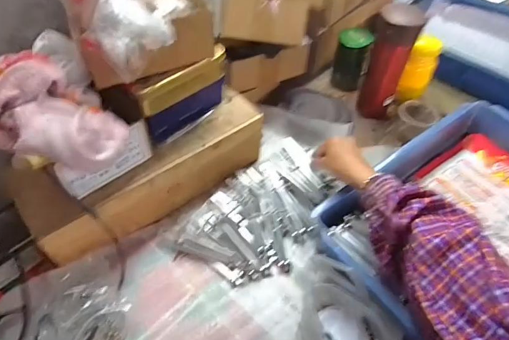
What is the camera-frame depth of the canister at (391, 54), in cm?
65.2
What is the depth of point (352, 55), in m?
0.689
